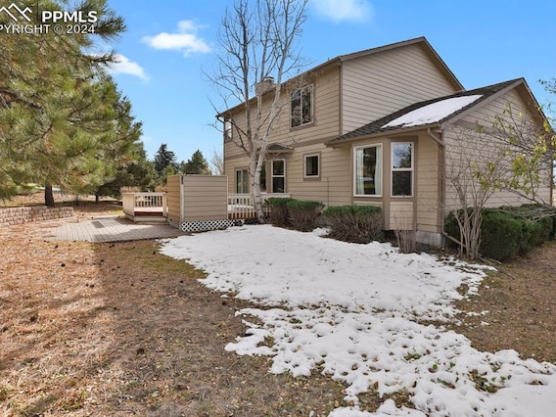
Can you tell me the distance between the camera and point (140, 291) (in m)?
5.26

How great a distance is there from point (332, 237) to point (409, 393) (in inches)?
286

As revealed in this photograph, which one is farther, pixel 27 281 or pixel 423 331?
pixel 27 281

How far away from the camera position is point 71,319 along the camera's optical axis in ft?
13.3

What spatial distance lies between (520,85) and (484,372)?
11.0m

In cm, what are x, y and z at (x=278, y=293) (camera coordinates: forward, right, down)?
(514, 1, 128)

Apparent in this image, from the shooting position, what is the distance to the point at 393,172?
962cm

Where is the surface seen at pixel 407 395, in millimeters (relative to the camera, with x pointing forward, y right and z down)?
(2668, 1031, 1486)

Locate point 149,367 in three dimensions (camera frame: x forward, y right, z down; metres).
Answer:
(2.98, -1.11, 1.38)

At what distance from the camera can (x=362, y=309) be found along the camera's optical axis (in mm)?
4612

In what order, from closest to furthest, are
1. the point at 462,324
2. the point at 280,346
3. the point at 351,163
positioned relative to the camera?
the point at 280,346, the point at 462,324, the point at 351,163

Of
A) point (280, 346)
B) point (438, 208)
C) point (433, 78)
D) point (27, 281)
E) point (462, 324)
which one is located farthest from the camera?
point (433, 78)

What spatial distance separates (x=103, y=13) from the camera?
4.69 m

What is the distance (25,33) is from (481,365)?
6.47 meters

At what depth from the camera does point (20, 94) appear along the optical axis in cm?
481

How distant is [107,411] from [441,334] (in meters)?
3.37

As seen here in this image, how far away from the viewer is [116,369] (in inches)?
115

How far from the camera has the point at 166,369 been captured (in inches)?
117

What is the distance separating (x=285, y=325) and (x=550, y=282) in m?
5.65

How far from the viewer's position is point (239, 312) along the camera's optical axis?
4.39m

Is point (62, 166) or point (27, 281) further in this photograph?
point (27, 281)

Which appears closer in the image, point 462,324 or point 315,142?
point 462,324

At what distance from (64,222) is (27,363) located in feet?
42.1
